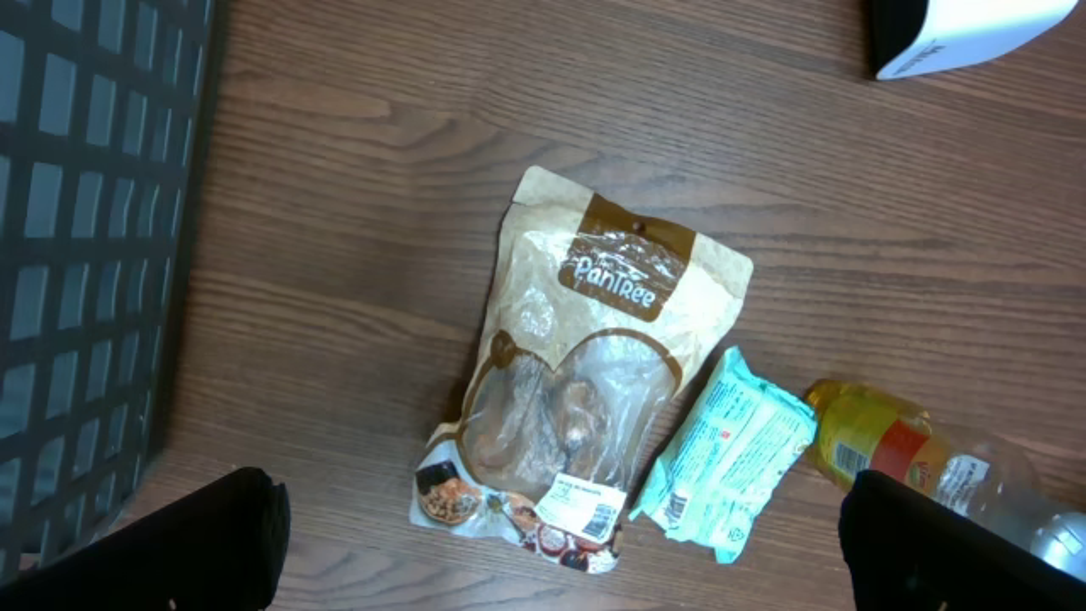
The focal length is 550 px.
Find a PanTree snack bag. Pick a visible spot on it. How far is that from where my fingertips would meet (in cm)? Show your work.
Where the fingertips would meet: at (541, 502), depth ≈ 9.5 cm
PanTree snack bag: at (620, 289), depth ≈ 33.2 cm
Forward = object depth - fingertip depth = 33.2 - 9.5 = 23.7 cm
Right of the fingertips ≈ 4.5 cm
Down from the fingertips ≈ -4.4 cm
Straight-line distance = sqrt(forward^2 + right^2 + down^2) = sqrt(23.7^2 + 4.5^2 + (-4.4)^2) = 24.5 cm
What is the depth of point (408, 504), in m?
0.358
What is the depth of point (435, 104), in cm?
33.2
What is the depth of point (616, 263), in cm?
32.8
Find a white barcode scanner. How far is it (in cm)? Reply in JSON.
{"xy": [934, 34], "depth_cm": 29.3}
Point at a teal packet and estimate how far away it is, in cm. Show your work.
Location: (744, 435)
Opposite edges: (677, 541), (775, 386)
Apparent span = sqrt((775 - 677)^2 + (541 - 386)^2) = 183 px
True span ≈ 11.6 cm
Distance from the camera = focal length * true span / apparent span = 550 * 11.6 / 183 = 34.9 cm
